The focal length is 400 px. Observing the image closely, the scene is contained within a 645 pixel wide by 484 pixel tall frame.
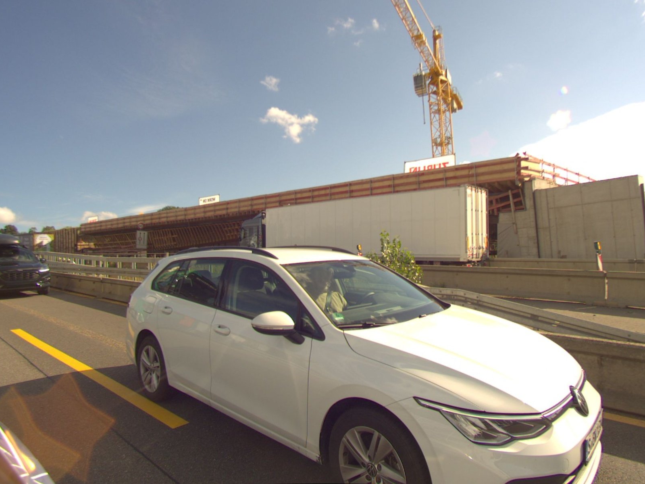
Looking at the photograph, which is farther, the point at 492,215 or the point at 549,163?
the point at 549,163

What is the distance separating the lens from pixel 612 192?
19.8m

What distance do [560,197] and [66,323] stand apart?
2244 centimetres

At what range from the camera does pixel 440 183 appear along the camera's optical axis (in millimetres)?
24517

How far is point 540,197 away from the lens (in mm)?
21806

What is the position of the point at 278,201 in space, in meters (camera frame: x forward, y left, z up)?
(33.71, 3.65, 3.27)

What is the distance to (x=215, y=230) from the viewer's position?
4261cm

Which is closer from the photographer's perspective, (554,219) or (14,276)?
(14,276)

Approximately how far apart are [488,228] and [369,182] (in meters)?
12.1

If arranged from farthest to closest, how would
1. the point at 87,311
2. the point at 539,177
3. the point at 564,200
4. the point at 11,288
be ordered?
the point at 539,177, the point at 564,200, the point at 11,288, the point at 87,311

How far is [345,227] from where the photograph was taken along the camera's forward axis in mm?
21906

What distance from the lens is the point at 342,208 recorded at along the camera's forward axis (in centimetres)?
2207

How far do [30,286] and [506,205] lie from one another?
1902 centimetres

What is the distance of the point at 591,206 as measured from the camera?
20341 mm

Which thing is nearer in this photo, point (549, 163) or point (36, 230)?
point (549, 163)

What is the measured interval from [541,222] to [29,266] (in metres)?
23.2

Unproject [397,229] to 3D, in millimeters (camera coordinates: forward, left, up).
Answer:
(19653, -3688, 614)

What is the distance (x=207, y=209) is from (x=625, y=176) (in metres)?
33.4

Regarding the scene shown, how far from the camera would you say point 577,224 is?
68.1 ft

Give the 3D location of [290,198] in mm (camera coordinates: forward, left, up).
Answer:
(32719, 2562, 3475)

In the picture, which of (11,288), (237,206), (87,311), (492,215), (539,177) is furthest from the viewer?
(237,206)

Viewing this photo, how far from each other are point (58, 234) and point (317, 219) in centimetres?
6240

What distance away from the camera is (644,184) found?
756 inches
